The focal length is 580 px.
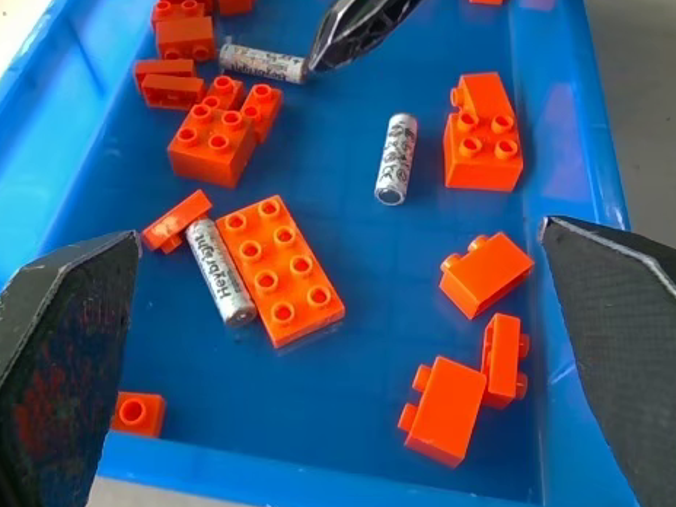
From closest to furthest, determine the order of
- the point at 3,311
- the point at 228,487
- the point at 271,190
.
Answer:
1. the point at 3,311
2. the point at 228,487
3. the point at 271,190

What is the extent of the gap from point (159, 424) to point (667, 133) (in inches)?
10.57

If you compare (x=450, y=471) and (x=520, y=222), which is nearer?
(x=450, y=471)

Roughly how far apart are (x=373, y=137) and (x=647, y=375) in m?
0.213

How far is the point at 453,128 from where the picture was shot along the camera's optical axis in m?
0.255

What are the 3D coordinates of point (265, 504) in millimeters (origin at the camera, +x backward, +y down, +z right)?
(-138, 59, -17)

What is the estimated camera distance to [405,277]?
0.236m

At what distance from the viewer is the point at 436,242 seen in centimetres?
24.5

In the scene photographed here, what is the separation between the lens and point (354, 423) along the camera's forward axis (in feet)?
0.671

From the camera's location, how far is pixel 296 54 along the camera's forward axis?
0.303 metres

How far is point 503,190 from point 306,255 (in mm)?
95

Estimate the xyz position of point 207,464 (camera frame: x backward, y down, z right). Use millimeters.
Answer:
(-142, 52, -32)

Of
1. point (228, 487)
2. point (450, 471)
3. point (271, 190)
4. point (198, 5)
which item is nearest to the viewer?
point (228, 487)

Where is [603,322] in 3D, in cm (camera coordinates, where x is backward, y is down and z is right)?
(-8.5, 1.0, 3.8)

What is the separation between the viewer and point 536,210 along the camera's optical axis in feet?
0.802

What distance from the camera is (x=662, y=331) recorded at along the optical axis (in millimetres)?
72

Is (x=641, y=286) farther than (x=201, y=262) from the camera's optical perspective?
No

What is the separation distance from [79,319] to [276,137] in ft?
0.700

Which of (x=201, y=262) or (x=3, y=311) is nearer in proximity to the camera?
(x=3, y=311)

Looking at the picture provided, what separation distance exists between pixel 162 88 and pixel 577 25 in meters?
0.187

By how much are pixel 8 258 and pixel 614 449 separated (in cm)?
21.7

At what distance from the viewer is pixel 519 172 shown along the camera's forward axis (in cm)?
24.7

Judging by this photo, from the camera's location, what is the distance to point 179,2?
1.023ft
